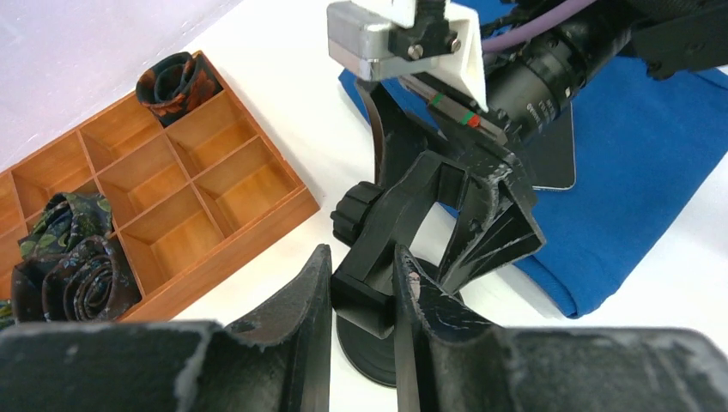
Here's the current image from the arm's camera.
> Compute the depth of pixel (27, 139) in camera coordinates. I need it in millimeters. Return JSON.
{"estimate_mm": 465}
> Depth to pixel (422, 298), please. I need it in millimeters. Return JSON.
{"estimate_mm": 91}
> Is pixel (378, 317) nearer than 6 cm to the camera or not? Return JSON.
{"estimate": false}
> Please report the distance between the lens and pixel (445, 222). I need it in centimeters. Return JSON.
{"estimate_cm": 36.0}
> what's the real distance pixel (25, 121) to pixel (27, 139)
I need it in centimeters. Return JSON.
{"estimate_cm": 2.5}
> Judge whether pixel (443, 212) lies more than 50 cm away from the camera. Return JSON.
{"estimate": false}
